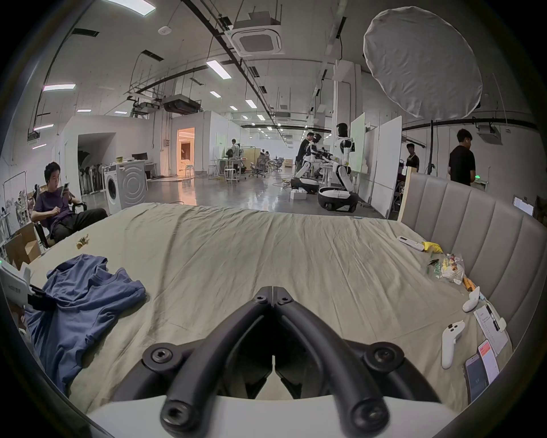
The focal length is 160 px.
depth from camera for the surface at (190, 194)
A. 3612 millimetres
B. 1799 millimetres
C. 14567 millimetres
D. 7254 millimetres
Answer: A
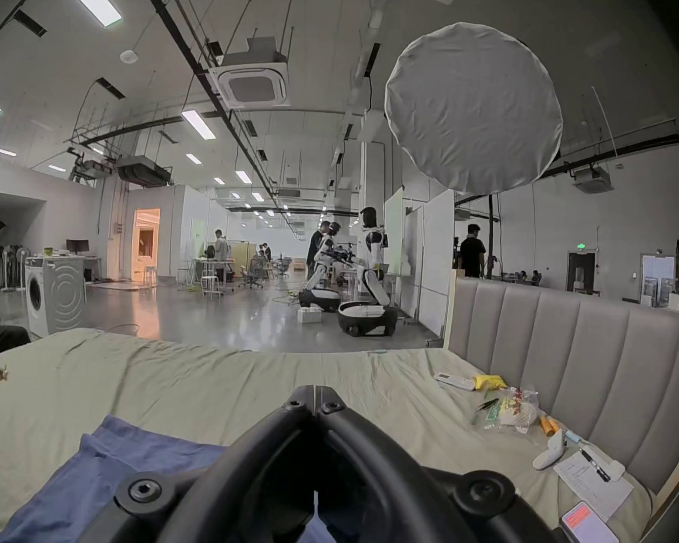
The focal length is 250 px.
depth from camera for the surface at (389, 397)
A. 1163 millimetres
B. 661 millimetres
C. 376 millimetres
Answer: B
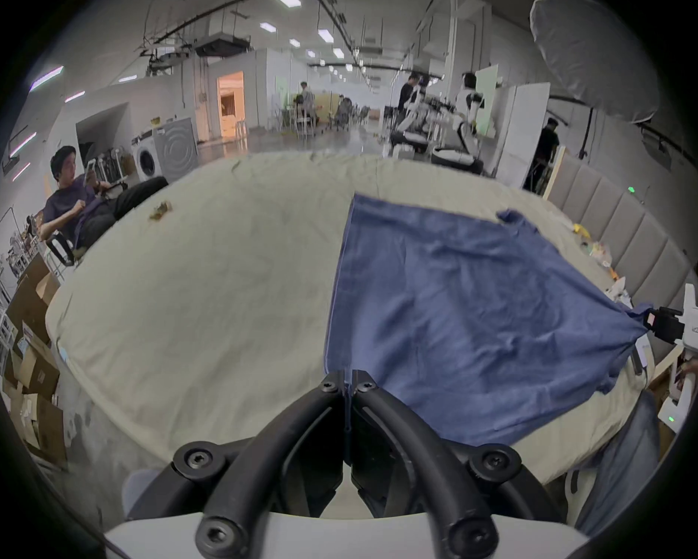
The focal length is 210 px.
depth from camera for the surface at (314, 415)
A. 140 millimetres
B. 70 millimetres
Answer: B
